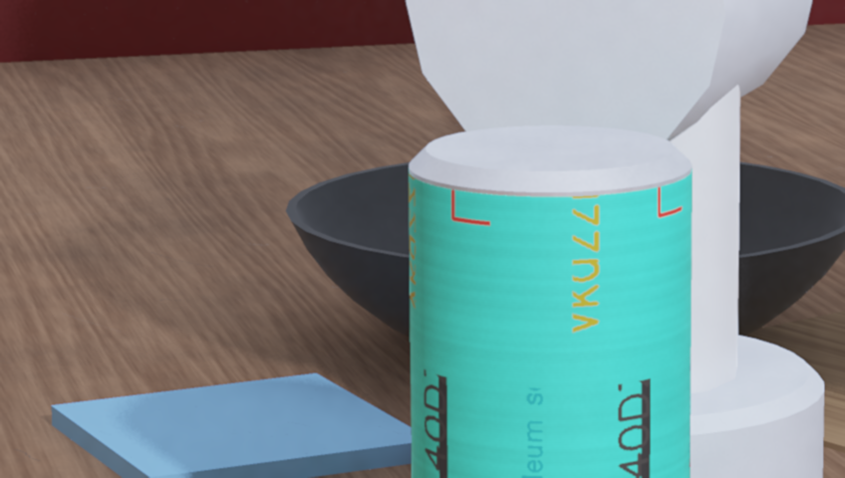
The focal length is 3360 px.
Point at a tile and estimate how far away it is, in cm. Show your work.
Location: (238, 431)
Opposite edges: (88, 452), (390, 415)
Span in the image = √((390 − 88)² + (452 − 415)²) = 304 px
Physical span ≈ 9.0 cm
Depth = focal length × physical span / span in the image = 3360 × 9.0 / 304 = 99.5 cm
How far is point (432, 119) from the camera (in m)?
1.515
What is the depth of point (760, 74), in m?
0.925
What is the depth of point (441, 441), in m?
0.776
